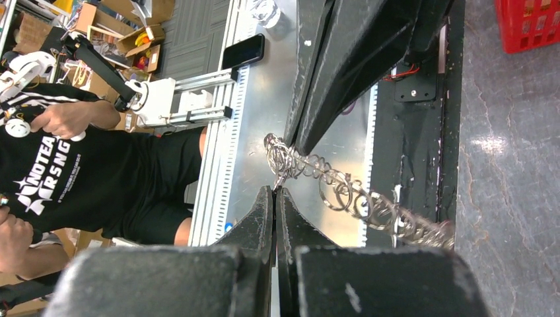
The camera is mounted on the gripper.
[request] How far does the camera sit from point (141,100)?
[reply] About 0.873 m from the camera.
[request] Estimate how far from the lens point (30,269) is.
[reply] I'd say 0.717 m.
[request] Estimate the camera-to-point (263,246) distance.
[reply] 0.077 m.
